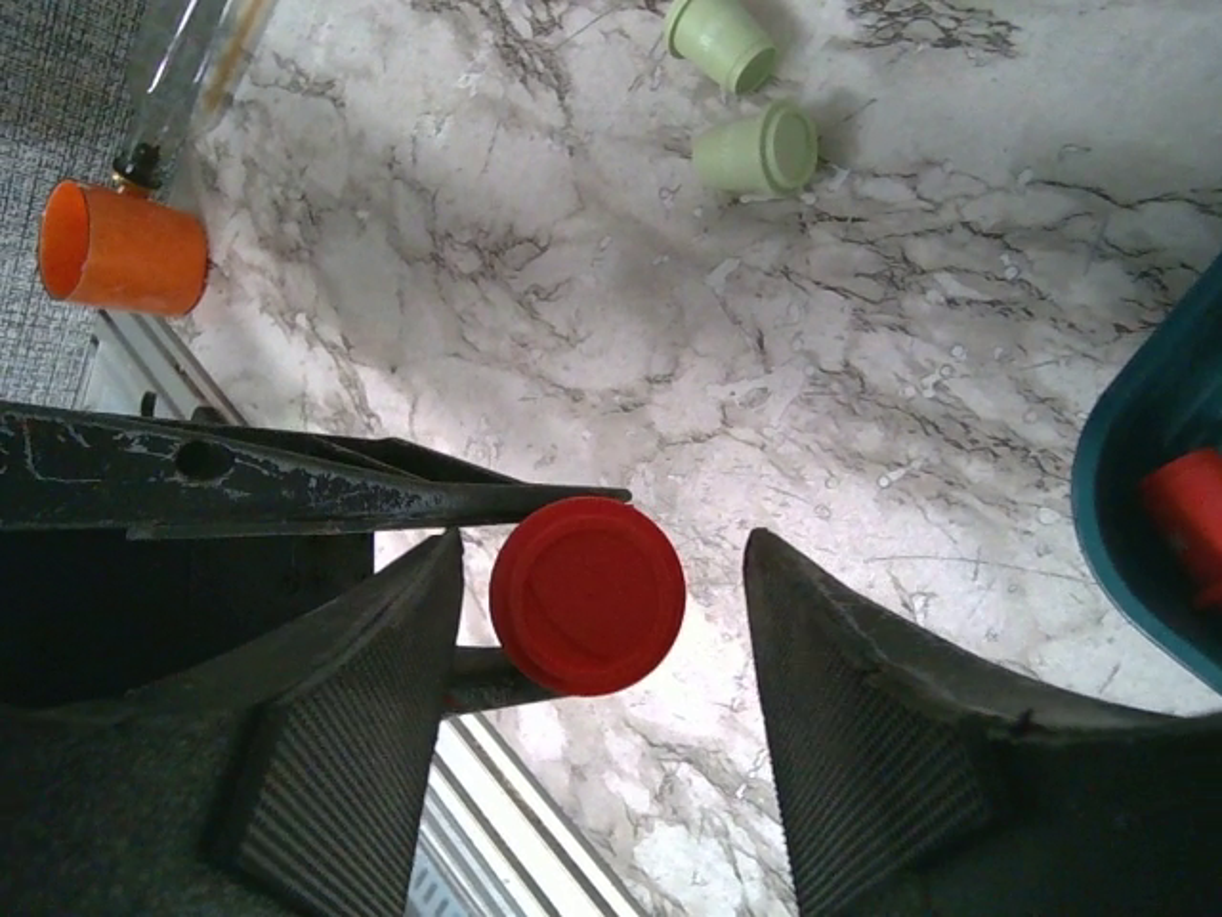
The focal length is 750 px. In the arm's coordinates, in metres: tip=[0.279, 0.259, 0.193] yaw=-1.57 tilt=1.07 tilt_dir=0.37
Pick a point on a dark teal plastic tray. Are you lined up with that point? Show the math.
Dark teal plastic tray: at (1159, 411)
Going straight down, the gripper lands at: (586, 553)
Gap right in the image ≈ 0.101 m
Gap up in the image ≈ 0.040 m
Image right, in the arm's axes = (cos(yaw), sin(yaw)) = (cos(-1.57), sin(-1.57)) = (0.001, -1.000)
Image up, in the arm's axes = (-sin(yaw), cos(yaw)) = (1.000, 0.001)
Move = gap right × image right + gap up × image up = 0.101 × (0.001, -1.000) + 0.040 × (1.000, 0.001) = (0.040, -0.101) m
Target = tip + move = (0.279, 0.259) + (0.040, -0.101) = (0.319, 0.158) m
Distance to move = √(0.040² + (-0.101)²) = 0.109 m
Lined up (within 0.02 m)? 0.109 ≥ 0.02, so no
